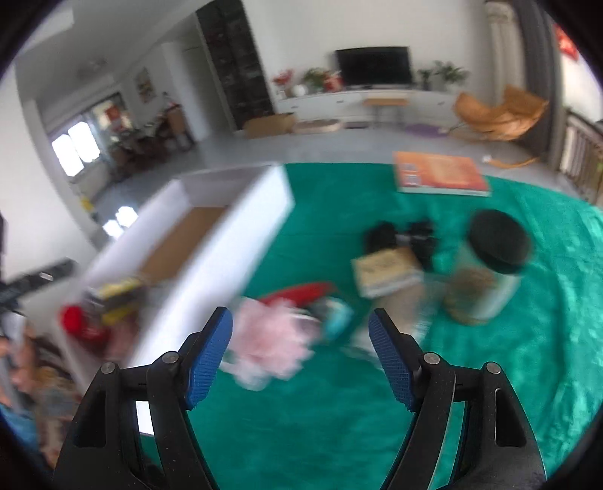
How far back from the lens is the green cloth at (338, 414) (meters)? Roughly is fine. 0.19
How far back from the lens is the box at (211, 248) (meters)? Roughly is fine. 0.29
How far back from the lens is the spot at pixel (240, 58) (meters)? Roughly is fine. 2.34
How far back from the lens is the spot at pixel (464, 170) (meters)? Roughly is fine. 0.39
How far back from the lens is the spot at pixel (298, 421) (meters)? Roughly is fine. 0.19
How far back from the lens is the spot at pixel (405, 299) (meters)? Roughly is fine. 0.25
